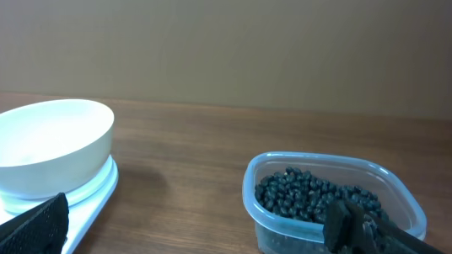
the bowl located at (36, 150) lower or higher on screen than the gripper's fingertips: higher
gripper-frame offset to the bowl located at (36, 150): left by 237 millimetres, down by 141 millimetres, forward by 256 millimetres
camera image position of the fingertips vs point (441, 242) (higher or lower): higher
